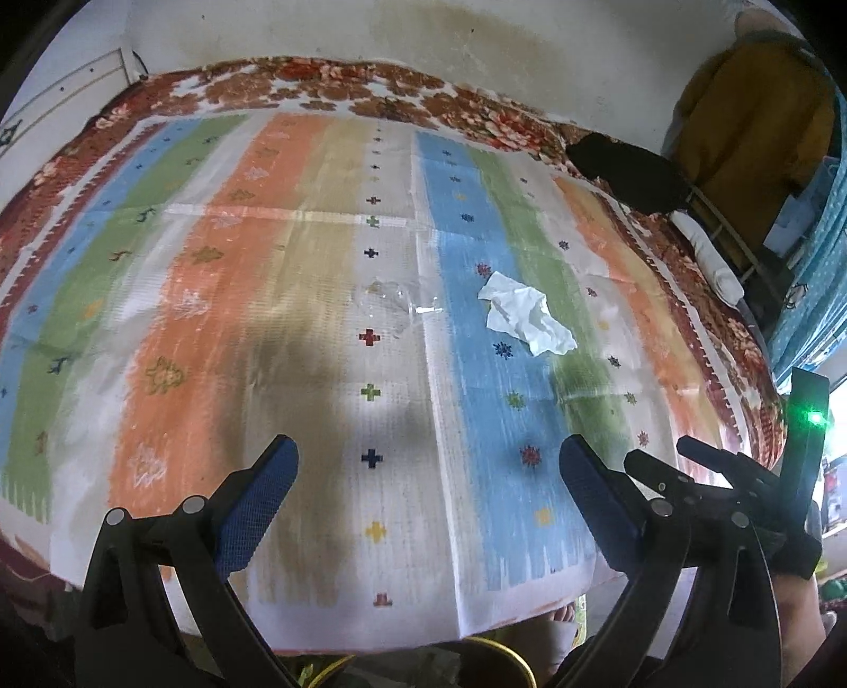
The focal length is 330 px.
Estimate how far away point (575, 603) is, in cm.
21.9
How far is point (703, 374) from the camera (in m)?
0.457
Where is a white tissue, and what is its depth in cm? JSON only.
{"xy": [519, 311], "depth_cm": 36.9}
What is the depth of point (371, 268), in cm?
34.9
